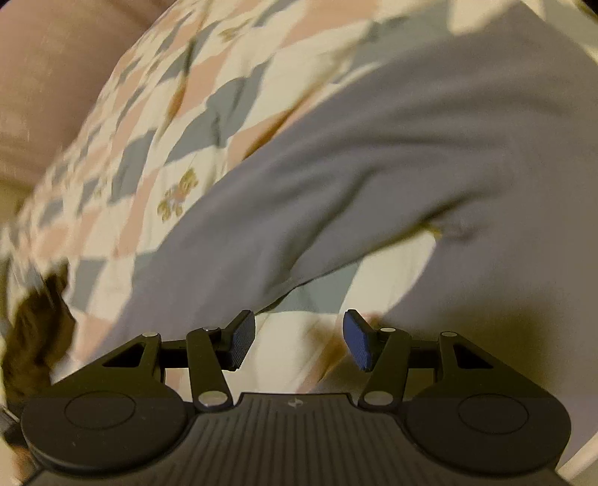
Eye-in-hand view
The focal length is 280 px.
Where in the image do you see the grey-lavender garment, and how far from the camera (in inches)? Answer: (374, 150), 7.7 inches
What depth would a depth sensor at the camera report for the point at (300, 82)? Answer: around 10.9 inches
How far from the point at (388, 188) is the point at (515, 265)? Answer: around 4.1 inches
